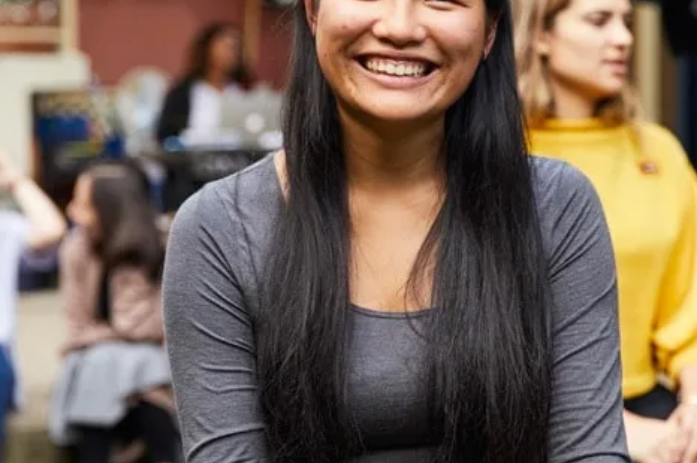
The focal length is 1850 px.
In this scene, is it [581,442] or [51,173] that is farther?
[51,173]

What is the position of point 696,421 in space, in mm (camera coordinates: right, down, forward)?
(652, 358, 3449)

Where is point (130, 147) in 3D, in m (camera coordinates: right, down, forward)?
(-1.19, -0.46, 10.20)

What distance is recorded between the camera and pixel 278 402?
2.36 m

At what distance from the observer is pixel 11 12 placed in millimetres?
11744

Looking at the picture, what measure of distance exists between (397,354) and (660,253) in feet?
4.53

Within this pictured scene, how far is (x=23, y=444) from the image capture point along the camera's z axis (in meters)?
5.86

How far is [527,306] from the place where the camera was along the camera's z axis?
2407mm

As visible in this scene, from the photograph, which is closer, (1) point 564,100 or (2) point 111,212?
(1) point 564,100

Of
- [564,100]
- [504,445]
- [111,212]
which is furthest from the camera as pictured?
[111,212]

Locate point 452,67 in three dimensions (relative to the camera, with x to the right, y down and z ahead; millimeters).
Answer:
(133, -210, 2364)

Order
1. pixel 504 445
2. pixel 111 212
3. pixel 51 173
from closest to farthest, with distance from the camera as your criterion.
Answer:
1. pixel 504 445
2. pixel 111 212
3. pixel 51 173

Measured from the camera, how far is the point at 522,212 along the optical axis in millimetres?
2436

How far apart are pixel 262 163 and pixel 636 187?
1334 millimetres

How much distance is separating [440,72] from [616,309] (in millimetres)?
405

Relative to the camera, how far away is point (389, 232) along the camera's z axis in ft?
8.11

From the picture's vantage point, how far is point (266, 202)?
2463 millimetres

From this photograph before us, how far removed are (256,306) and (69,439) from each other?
11.1ft

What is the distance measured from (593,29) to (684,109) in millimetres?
2590

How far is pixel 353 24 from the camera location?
91.4 inches

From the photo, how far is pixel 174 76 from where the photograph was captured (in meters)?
12.7

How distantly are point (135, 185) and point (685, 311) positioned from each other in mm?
2471

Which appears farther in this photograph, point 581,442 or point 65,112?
point 65,112
